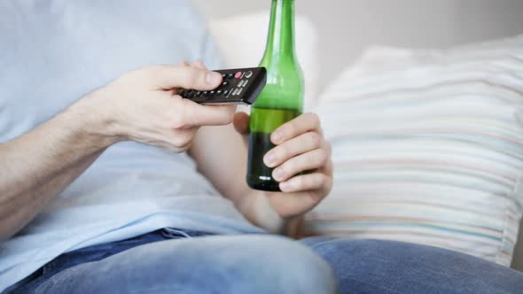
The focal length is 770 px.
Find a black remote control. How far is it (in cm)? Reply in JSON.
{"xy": [231, 88], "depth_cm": 72.5}
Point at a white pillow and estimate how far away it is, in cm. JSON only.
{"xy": [254, 39], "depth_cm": 121.7}
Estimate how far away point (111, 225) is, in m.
0.82
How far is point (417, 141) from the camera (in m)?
0.99
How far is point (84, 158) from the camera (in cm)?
81.5
